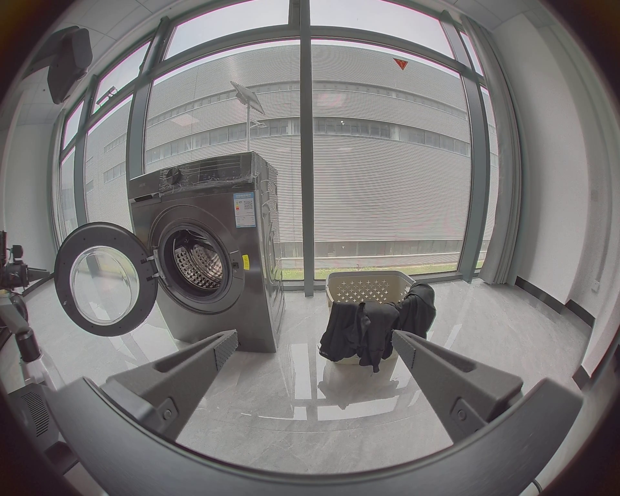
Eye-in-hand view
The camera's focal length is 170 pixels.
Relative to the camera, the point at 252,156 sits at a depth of 45.5 centimetres.
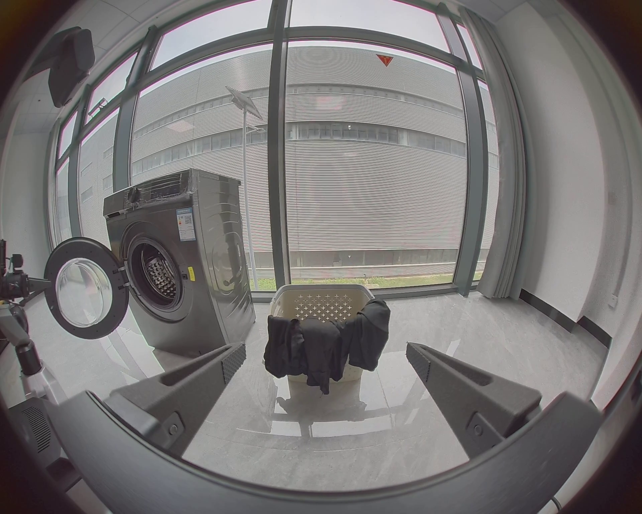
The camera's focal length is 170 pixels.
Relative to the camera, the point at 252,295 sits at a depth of 125.3 centimetres.
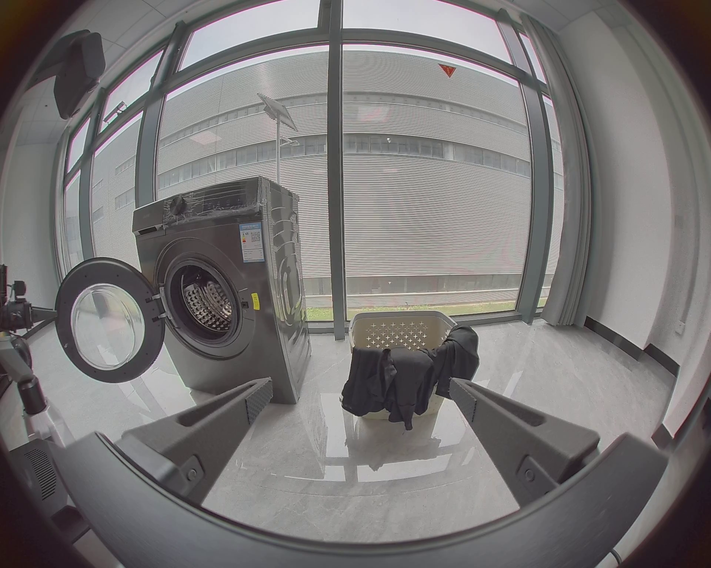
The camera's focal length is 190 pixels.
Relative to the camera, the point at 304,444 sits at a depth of 53.5 centimetres.
